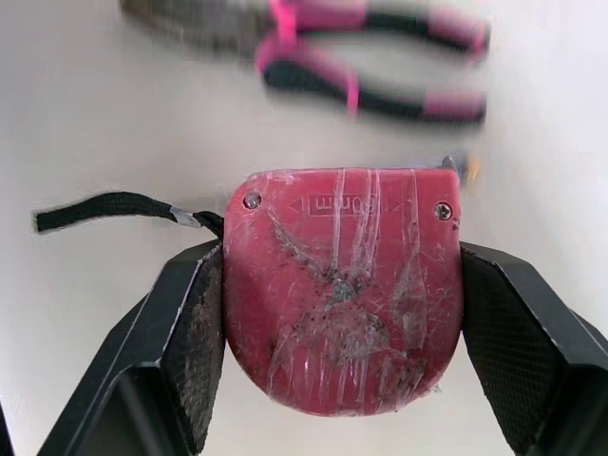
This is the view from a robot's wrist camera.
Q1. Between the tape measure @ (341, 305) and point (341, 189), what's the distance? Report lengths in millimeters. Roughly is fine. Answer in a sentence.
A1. The distance separating the tape measure @ (341, 305) and point (341, 189) is roughly 27 mm.

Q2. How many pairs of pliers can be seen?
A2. one

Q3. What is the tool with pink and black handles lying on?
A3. a white surface

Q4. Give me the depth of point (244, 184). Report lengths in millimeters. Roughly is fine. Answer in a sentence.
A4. Point (244, 184) lies at roughly 91 mm from the camera.

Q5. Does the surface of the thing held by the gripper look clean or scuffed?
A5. scuffed and dirty

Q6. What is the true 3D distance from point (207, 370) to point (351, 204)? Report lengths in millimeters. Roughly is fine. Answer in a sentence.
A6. The estimated distance from point (351, 204) to point (207, 370) is 48 mm.

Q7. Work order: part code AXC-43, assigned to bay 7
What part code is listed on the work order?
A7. AXC-43

